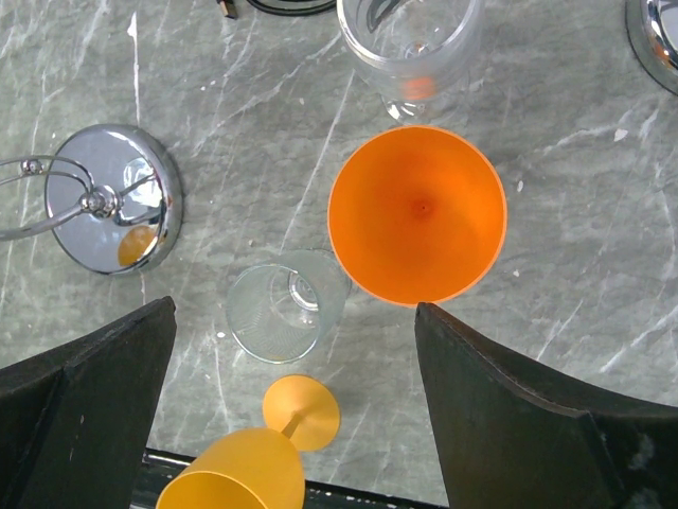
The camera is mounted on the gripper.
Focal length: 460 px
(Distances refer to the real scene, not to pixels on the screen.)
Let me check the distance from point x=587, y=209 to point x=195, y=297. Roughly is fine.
distance from point x=587, y=209 to point x=195, y=297 is roughly 34 cm
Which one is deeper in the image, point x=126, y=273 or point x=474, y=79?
Of point x=474, y=79 and point x=126, y=273, the more distant from the viewpoint is point x=126, y=273.
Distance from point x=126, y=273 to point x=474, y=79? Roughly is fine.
The straight-line distance between point x=474, y=79 and point x=126, y=273 is 35 cm.
